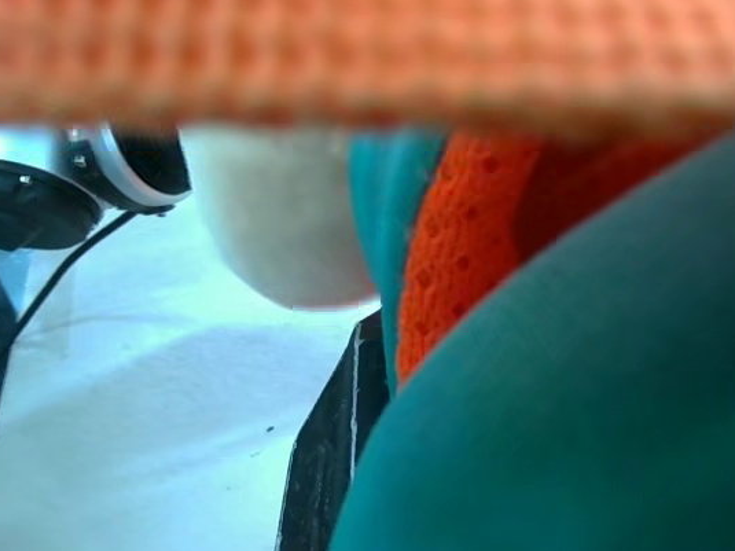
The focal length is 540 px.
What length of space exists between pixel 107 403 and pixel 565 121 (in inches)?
12.03

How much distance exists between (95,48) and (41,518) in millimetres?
275

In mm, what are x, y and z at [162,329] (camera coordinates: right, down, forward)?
(-127, 33, 338)

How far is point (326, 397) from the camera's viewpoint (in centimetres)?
7.8

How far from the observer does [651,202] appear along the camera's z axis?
0.199 ft

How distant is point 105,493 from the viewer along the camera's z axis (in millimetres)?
261

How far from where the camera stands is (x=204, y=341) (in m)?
0.329

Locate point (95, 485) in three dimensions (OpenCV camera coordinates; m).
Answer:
(-0.131, 0.102, 0.264)

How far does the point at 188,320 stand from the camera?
34.3 centimetres

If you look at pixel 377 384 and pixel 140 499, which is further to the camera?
pixel 140 499

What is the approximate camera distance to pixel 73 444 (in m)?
0.280

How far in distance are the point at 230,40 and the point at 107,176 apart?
0.215 m

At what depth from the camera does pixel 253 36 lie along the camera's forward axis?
0.159 ft

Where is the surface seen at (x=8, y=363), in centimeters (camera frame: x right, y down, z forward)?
(-21.0, 5.2, 31.9)

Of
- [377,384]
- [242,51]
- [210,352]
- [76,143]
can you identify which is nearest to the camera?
[242,51]

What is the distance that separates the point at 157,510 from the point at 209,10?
25.9 centimetres

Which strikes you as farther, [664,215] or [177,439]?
[177,439]

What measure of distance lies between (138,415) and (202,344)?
55 mm

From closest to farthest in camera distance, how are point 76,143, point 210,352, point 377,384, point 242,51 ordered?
point 242,51 → point 377,384 → point 76,143 → point 210,352

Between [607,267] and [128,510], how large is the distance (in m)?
0.262

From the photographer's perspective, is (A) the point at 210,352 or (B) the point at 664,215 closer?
(B) the point at 664,215

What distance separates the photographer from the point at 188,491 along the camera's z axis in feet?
0.853

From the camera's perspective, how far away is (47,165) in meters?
0.224
